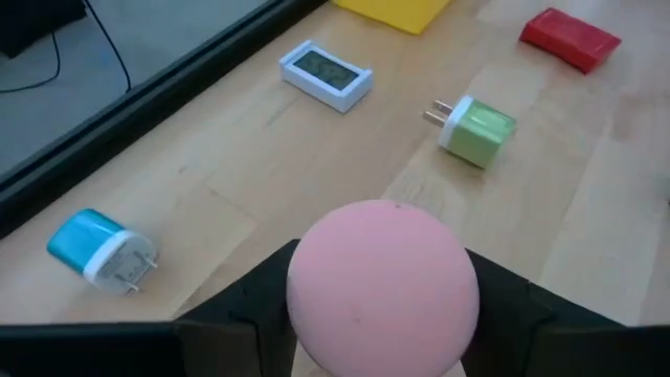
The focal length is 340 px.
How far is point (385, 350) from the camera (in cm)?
6.8
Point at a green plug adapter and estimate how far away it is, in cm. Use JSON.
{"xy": [476, 128], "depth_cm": 19.6}
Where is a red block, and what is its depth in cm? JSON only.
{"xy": [570, 39], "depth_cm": 25.7}
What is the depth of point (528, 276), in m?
0.175
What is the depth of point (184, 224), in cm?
19.5
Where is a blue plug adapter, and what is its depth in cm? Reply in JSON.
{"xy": [102, 248], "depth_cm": 15.5}
